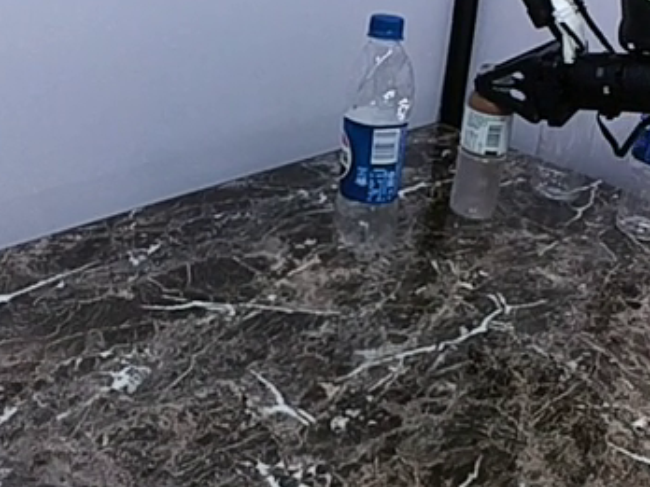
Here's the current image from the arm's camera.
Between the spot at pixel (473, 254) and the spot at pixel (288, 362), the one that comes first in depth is the spot at pixel (288, 362).
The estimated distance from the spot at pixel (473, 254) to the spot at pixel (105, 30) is 0.448 metres.
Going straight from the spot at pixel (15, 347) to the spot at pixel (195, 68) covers 0.391 metres.
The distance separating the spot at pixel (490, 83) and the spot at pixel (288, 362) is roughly 0.340 metres.
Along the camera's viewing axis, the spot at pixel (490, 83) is 0.611 metres out.
